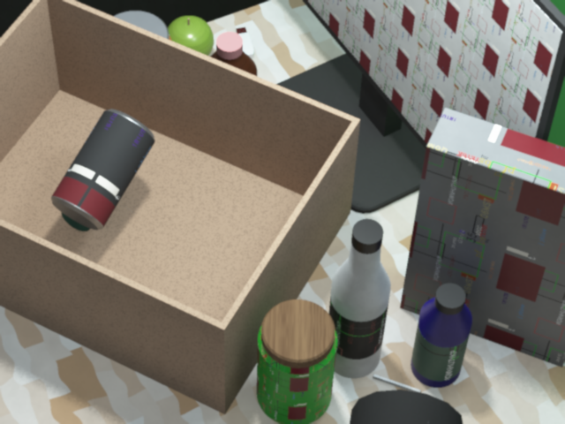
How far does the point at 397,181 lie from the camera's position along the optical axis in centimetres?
177.0

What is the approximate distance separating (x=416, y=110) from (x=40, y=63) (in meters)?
0.45

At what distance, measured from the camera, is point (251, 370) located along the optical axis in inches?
63.83

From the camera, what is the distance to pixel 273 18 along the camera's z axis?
1.93 meters

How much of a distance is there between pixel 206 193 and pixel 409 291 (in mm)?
277

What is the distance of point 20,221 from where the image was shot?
1.73 meters

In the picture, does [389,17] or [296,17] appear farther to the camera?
[296,17]

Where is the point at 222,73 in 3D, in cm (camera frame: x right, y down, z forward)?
(-6.6, -15.2, 166.3)

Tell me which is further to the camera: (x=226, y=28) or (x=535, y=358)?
(x=226, y=28)

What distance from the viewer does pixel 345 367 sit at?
63.35 inches

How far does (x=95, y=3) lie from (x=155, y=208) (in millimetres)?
516

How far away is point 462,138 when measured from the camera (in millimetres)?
1452

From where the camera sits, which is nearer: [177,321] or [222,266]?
[177,321]

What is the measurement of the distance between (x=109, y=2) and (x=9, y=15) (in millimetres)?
152

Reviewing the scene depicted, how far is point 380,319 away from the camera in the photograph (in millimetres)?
1545

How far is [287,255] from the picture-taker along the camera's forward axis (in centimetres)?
156.5

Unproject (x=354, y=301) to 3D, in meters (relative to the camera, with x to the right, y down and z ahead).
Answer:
(0.072, 0.089, 1.508)
